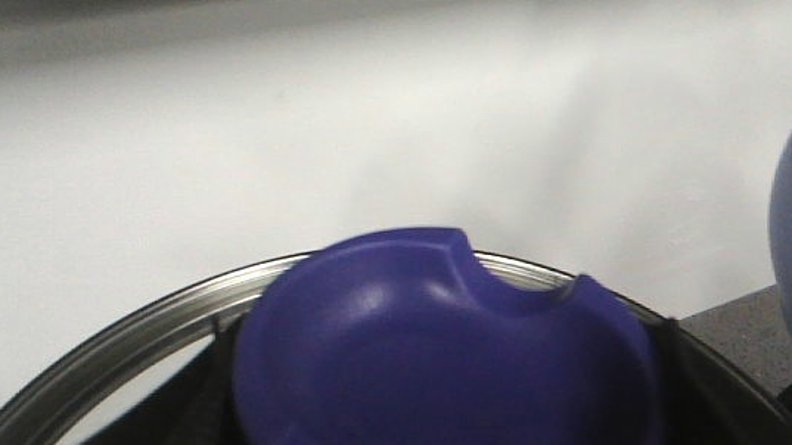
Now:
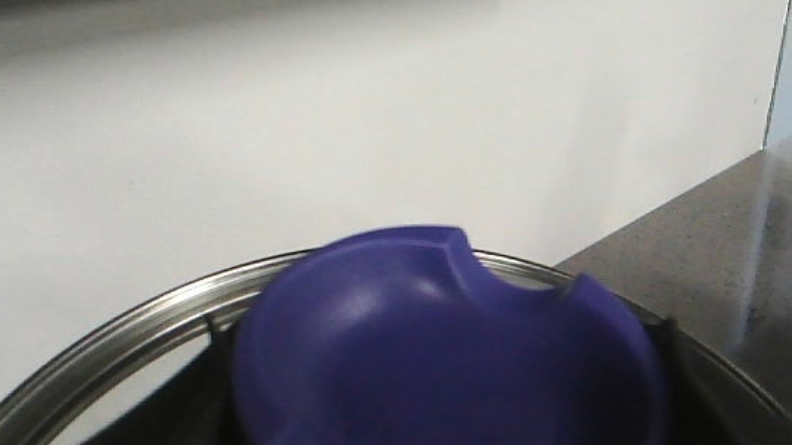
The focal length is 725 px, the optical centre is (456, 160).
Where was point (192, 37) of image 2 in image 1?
[543, 4]
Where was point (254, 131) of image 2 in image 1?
[576, 94]
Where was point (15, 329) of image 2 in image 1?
hidden
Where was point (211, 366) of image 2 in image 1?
on the gripper
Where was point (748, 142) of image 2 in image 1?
out of view
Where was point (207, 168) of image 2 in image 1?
[534, 124]
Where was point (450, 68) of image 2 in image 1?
[758, 49]
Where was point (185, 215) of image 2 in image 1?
[510, 164]
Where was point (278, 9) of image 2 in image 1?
out of view
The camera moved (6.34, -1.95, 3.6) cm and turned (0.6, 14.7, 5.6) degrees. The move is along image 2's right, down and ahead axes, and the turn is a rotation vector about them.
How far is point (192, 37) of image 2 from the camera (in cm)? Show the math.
In image 1: (543, 4)
Lens distortion: small
Corrected for the turn = (543, 4) rotated by (-0.6, -14.7, -5.6) degrees = (341, 13)
Parallax in x = 341 − 192 = 149 px
Pixels from centre = 341 − 456 = -115 px
Depth = (focal length × move right − pixels from centre × move ahead) ÷ parallax = (725 × 6.34 − (-115) × 3.6) ÷ 149 = (4596.5 − (-414)) ÷ 149 = 5010.5 ÷ 149 = 33.6 cm
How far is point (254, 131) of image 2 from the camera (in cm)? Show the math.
In image 1: (576, 94)
Lens distortion: small
Corrected for the turn = (576, 94) rotated by (-0.6, -14.7, -5.6) degrees = (382, 100)
Parallax in x = 382 − 254 = 128 px
Pixels from centre = 382 − 456 = -74 px
Depth = (focal length × move right − pixels from centre × move ahead) ÷ parallax = (725 × 6.34 − (-74) × 3.6) ÷ 128 = (4596.5 − (-266.4)) ÷ 128 = 4862.9 ÷ 128 = 38.0 cm
